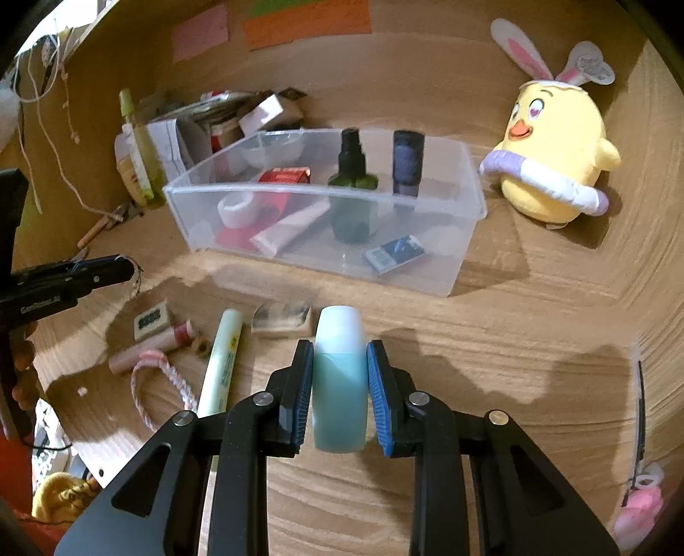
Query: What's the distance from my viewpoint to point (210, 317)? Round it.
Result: 0.19 m
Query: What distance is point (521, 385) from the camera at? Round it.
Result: 0.13 m
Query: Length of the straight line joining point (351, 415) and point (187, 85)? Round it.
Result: 0.59 m
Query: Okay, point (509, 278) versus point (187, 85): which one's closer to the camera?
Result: point (509, 278)
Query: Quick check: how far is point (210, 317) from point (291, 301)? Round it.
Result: 0.07 m
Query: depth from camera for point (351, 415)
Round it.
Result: 0.10 m
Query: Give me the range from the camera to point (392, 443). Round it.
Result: 0.06 m
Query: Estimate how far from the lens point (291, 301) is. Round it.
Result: 0.19 m
